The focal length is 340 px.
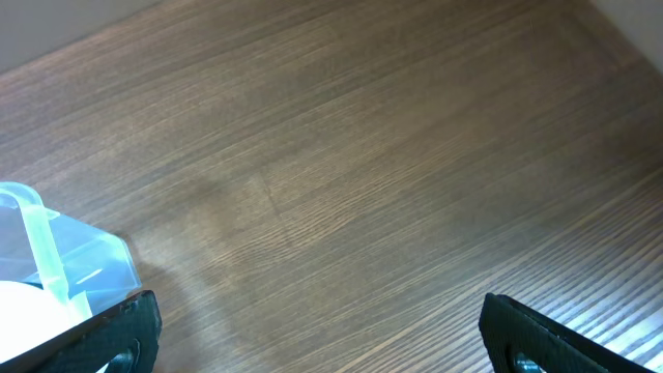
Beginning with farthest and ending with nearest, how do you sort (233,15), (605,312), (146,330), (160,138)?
(233,15) > (160,138) > (605,312) > (146,330)

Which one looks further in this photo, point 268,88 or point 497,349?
point 268,88

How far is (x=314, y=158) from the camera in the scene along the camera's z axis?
0.39 metres

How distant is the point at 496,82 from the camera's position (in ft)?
1.34

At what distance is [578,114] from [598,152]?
0.05 meters

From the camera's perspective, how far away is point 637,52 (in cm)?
41.1

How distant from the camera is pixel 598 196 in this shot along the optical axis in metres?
0.36

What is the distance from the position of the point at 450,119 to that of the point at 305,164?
179mm

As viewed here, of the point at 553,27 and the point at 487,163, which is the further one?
the point at 553,27

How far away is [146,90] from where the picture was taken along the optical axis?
42.5cm

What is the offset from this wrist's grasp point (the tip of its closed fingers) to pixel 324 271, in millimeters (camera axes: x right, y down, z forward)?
(-4, 56, 258)

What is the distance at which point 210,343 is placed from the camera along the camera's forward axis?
33.7cm

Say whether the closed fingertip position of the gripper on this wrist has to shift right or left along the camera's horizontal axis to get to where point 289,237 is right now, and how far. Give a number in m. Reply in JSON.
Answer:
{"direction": "left", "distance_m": 0.042}

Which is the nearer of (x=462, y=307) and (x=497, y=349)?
(x=497, y=349)

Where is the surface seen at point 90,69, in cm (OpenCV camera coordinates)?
(-31.3, -15.1, 43.7)

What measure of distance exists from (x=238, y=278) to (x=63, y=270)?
0.505 feet

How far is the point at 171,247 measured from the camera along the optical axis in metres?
0.37

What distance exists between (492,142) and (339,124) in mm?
179

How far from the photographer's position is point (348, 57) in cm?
42.8

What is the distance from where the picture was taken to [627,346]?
12.65 inches

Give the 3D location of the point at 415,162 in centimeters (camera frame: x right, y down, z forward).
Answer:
(10.0, -2.6, 38.4)

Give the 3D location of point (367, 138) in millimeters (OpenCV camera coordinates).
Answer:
(45, -55, 394)

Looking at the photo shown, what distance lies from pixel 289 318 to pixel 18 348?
0.760ft

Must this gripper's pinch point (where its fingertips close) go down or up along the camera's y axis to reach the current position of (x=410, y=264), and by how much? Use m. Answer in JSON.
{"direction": "down", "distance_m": 0.048}

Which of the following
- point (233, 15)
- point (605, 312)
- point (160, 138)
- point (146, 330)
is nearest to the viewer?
point (146, 330)

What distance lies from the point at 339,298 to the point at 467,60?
32.7cm

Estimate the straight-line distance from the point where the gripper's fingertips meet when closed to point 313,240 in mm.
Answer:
269
